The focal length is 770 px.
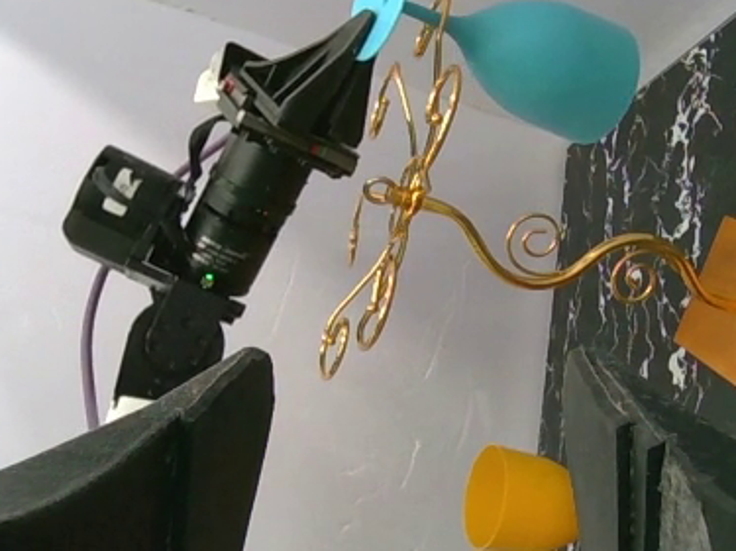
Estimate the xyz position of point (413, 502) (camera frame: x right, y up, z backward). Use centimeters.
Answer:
(5.2, -25.8, -87.5)

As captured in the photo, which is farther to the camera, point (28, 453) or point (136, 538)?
point (28, 453)

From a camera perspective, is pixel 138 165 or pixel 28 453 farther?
pixel 28 453

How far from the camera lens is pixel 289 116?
45.4 cm

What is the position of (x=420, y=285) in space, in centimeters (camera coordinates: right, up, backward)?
(6.6, -1.2, -94.2)

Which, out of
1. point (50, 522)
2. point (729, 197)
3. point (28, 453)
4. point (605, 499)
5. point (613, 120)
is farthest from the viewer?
point (28, 453)

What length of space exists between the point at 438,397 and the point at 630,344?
0.249 metres

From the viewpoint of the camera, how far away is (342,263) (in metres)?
0.922

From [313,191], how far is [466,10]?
0.896 ft

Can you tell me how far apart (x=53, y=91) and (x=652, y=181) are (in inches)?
25.86

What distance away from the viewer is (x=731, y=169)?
2.200 ft

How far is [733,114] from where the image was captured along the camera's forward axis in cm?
68.8

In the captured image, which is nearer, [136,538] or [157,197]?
[136,538]

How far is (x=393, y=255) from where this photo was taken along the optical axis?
48.0 cm

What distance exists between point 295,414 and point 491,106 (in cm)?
47.8

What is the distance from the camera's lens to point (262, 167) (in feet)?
1.599

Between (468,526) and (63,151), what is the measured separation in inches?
22.86

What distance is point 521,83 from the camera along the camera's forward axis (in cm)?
45.8

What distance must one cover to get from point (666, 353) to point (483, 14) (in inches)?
15.50

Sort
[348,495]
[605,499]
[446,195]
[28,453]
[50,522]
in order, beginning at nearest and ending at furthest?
[50,522] < [605,499] < [28,453] < [348,495] < [446,195]

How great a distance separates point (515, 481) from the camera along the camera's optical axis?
594 mm

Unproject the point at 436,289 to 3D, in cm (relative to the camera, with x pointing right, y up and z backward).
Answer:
(8.5, -1.7, -94.7)

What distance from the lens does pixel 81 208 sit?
49.1cm
